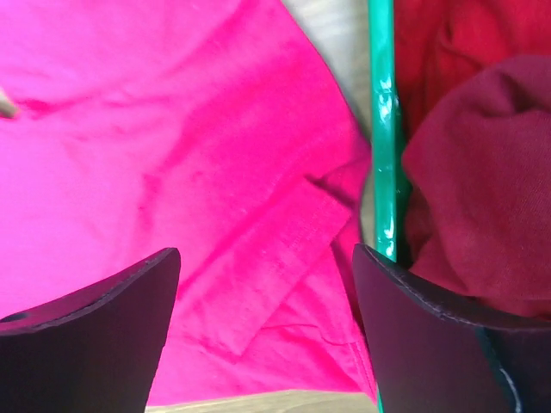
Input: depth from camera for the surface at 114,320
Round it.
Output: 0.09 meters
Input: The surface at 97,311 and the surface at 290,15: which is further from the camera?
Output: the surface at 290,15
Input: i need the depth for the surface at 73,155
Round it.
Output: 0.28 meters
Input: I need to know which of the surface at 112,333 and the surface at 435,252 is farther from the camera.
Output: the surface at 435,252
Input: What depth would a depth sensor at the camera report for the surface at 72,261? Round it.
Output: 0.32 meters
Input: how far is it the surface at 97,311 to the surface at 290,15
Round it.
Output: 0.22 meters
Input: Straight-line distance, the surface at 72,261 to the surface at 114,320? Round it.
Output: 0.27 meters
